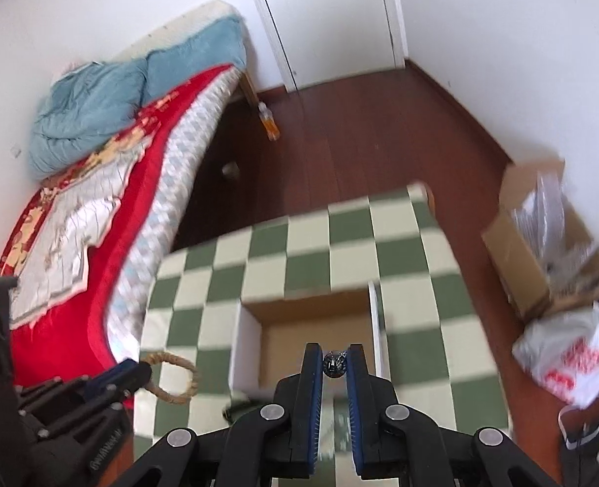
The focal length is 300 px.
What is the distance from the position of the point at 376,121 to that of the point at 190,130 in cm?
98.0

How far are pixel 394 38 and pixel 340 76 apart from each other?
0.512m

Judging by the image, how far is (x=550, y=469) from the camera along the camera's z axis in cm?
39.2

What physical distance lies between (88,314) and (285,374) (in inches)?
17.96

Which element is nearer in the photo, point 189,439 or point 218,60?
point 189,439

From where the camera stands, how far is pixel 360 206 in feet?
1.756

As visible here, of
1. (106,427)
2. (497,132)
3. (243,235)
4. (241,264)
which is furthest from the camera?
(497,132)

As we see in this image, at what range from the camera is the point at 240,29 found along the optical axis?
1.621 meters

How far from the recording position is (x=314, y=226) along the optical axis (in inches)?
21.12

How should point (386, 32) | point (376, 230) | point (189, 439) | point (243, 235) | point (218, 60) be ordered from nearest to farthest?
point (189, 439) → point (376, 230) → point (243, 235) → point (218, 60) → point (386, 32)

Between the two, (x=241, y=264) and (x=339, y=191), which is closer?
(x=241, y=264)

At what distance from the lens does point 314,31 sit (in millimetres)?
1776

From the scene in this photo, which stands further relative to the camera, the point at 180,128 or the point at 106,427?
the point at 180,128

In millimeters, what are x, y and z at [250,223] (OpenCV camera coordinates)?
(-209, -85, 1278)

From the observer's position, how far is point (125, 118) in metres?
1.502

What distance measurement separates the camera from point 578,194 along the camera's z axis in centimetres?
60.0

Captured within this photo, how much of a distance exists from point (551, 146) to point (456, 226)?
45.5 centimetres

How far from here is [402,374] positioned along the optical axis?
335 mm

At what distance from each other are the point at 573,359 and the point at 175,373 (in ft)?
2.640

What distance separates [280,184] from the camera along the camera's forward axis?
54.64 inches

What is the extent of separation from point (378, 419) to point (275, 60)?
236.7 cm

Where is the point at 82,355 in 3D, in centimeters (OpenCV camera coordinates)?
(-48.7, 22.4, 50.7)

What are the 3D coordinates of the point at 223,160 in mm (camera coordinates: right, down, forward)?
(-457, -493, 1721)
